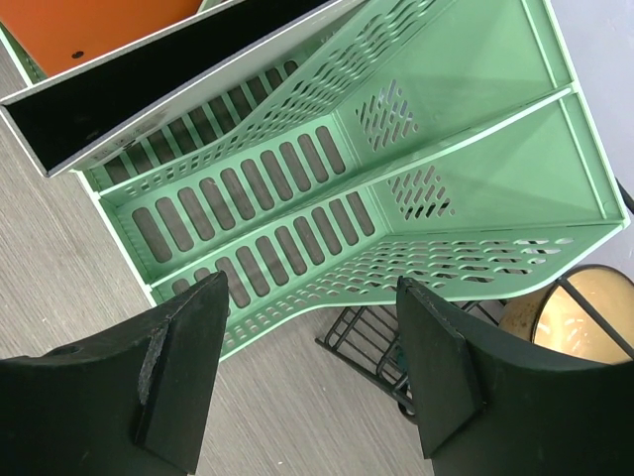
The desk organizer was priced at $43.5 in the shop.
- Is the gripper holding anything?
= No, its two black fingers are apart with nothing held between them.
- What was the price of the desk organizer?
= $43.5
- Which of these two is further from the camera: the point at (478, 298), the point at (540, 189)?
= point at (540, 189)
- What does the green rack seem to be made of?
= It seems to be made of plastic.
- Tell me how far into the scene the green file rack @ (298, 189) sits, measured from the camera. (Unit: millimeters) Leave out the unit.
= 431
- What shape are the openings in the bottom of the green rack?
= They are long slots with rounded ends.
